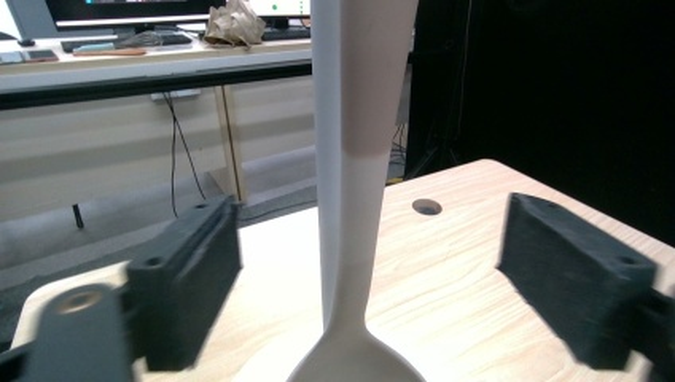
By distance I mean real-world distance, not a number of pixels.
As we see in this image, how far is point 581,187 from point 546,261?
1.38m

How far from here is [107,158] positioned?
3.952 ft

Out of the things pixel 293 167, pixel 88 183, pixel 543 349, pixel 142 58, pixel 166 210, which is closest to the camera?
pixel 543 349

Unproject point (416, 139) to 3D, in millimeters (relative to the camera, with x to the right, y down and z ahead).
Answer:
(374, -238, 1607)

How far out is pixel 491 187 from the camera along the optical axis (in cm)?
63.4

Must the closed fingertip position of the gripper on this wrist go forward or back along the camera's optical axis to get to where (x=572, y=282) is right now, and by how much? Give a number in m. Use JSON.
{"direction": "back", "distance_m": 0.041}

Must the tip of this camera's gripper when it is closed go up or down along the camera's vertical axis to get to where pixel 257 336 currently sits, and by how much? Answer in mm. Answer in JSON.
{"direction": "down", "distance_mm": 147}

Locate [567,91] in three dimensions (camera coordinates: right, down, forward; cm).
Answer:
(78.2, -33.4, 115.3)

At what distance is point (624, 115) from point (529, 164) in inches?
13.91

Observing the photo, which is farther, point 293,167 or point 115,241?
point 293,167

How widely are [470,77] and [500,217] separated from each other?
3.660 feet

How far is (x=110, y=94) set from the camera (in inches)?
33.37

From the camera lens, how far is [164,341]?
0.221ft

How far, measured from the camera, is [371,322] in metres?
0.38

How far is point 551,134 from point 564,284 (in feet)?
4.57

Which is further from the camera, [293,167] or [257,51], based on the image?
[293,167]

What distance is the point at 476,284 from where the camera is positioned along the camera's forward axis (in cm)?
43.0

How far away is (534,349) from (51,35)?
68.19 inches

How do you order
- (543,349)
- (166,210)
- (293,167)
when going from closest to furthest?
(543,349) < (166,210) < (293,167)

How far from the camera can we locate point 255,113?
1424 millimetres

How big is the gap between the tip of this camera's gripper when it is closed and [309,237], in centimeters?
39.2

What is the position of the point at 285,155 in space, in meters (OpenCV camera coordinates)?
(-0.280, -0.197, 1.931)

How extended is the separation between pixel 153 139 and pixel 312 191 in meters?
0.80

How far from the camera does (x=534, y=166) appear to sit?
52.24 inches

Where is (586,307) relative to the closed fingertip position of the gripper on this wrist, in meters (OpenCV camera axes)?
(0.040, 0.017, -0.044)

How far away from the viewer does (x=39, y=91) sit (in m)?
0.77

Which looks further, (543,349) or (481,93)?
(481,93)
